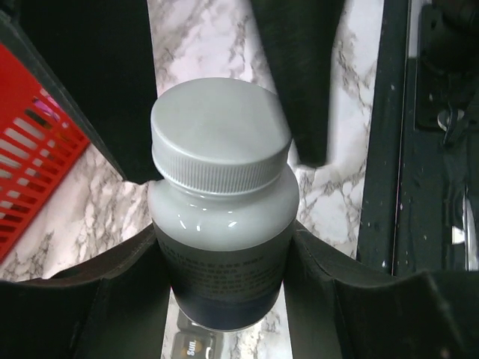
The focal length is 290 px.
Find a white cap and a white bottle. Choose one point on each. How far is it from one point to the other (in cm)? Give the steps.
White cap: at (220, 132), depth ≈ 7.4 cm
White bottle: at (223, 205), depth ≈ 7.9 cm
Gap in the image plane ≈ 1.9 cm
Depth gap = 7.9 − 7.4 = 0.5 cm
Distance = √(gap in the image plane² + depth gap²) = √(1.9² + 0.5²) = 2.0 cm
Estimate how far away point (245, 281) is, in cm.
9.6
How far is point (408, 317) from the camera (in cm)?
4.1
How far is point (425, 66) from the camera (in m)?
0.36
